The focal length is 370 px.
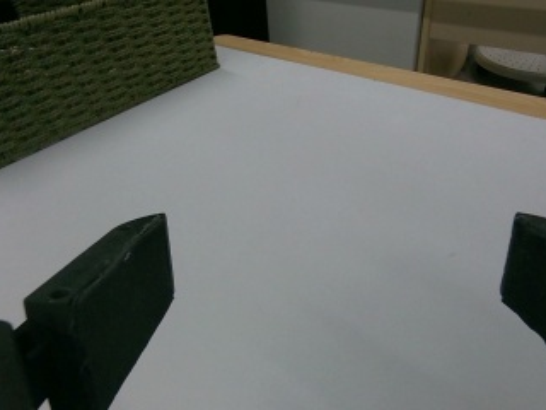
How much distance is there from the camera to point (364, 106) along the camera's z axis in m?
0.411

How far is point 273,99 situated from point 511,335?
350mm

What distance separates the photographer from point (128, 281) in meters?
0.075

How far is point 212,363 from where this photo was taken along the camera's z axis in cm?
20.8

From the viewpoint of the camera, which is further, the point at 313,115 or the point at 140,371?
the point at 313,115

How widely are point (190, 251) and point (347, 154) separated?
168 millimetres

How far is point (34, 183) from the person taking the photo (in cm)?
37.1

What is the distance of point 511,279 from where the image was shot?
3.57 inches

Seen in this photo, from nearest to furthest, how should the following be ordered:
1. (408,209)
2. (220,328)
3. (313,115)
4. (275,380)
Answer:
1. (275,380)
2. (220,328)
3. (408,209)
4. (313,115)

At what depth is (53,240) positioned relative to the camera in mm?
305

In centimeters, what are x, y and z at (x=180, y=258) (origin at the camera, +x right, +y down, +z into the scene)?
(-6.6, 3.8, 27.1)

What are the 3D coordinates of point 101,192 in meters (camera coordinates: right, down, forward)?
(-0.153, -0.012, 0.347)

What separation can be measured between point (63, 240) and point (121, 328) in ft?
0.876

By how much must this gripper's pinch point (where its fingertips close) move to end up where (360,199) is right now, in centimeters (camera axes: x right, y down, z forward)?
(5.3, -1.1, 18.4)

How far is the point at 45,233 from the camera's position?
31.3 cm

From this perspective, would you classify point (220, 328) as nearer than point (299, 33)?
Yes

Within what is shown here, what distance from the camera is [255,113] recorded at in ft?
1.403

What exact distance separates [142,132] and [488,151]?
1.172ft

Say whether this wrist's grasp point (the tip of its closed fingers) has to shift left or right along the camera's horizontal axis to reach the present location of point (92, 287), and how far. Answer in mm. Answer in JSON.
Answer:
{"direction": "left", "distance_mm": 48}

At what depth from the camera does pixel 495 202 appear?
0.890ft

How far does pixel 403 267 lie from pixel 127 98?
38.6 cm

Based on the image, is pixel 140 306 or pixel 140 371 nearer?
pixel 140 306

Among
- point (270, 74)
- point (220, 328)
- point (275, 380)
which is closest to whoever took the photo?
point (275, 380)

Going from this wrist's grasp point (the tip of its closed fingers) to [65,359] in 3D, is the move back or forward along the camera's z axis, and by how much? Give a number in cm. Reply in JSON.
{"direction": "back", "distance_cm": 4.9}

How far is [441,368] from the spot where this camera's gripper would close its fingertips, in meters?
0.129

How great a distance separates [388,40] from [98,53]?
131.2 centimetres

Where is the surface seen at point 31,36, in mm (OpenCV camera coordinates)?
(-232, -163, 377)
